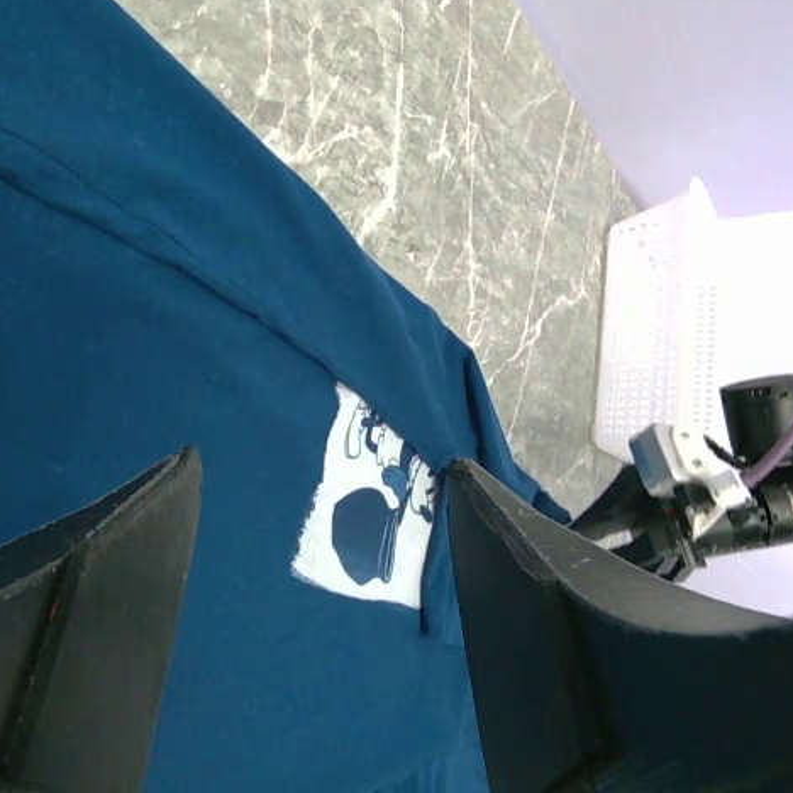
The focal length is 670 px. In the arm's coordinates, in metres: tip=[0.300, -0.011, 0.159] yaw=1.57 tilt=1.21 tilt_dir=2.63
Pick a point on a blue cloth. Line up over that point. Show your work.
Blue cloth: at (73, 280)
Spot straight below the gripper: (15, 453)
Offset right in the image ≈ 0.018 m
Offset up in the image ≈ 0.066 m
Image right, in the arm's axes = (cos(yaw), sin(yaw)) = (cos(1.57), sin(1.57)) = (0.001, 1.000)
Image up, in the arm's axes = (-sin(yaw), cos(yaw)) = (-1.000, 0.001)
Move = offset right × image right + offset up × image up = 0.018 × (0.001, 1.000) + 0.066 × (-1.000, 0.001) = (-0.066, 0.018) m
New position = tip + move = (0.300, -0.011) + (-0.066, 0.018) = (0.234, 0.007) m
Distance to move = √((-0.066)² + 0.018²) = 0.068 m
Already lined up (within 0.02 m)? 0.068 ≥ 0.02, so no
